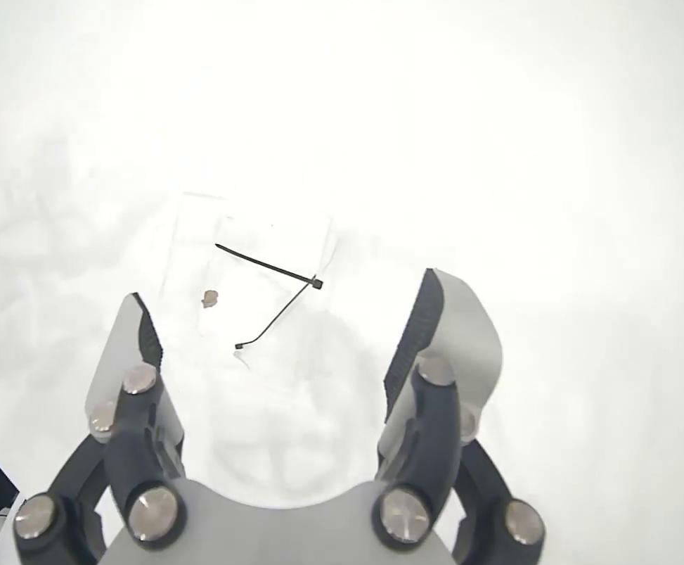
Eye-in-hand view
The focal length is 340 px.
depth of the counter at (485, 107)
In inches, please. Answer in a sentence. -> The range from the camera to the counter at (485, 107) is 8.2in.
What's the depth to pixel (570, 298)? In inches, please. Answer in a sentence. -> The z-distance from the camera to pixel (570, 298) is 7.9in.
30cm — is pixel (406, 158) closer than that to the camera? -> Yes.
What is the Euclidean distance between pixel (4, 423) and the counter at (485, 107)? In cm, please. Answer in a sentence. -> Taking depth into account, pixel (4, 423) and the counter at (485, 107) are 44.6cm apart.
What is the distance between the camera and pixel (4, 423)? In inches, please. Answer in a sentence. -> The camera is separated from pixel (4, 423) by 10.0in.
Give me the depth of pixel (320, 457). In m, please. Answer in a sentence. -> Measured from the camera, pixel (320, 457) is 0.216m away.
